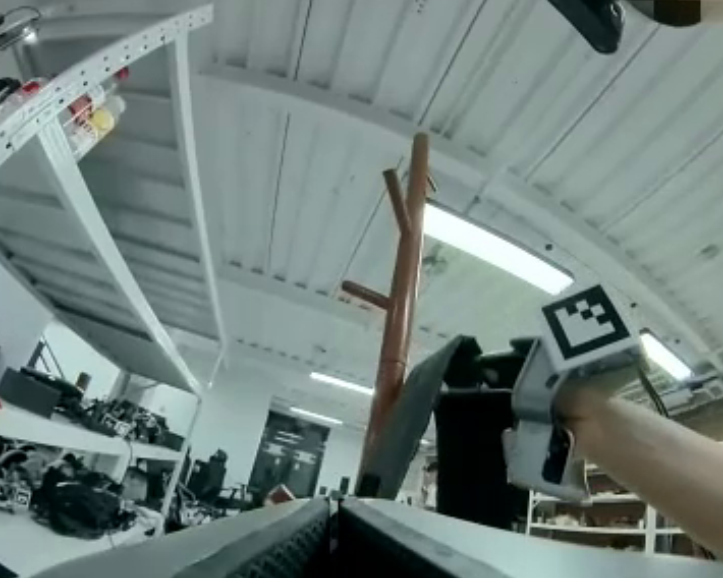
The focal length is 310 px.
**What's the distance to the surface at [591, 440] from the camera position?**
About 18.1 cm from the camera.

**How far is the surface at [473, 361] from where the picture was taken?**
The surface at [473, 361] sits about 24.7 cm away.

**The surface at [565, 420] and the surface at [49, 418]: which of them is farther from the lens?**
The surface at [49, 418], it's more distant.

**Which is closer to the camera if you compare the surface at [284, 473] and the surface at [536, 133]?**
That would be the surface at [536, 133].

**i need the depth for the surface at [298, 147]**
Somewhere near 192.0 cm.

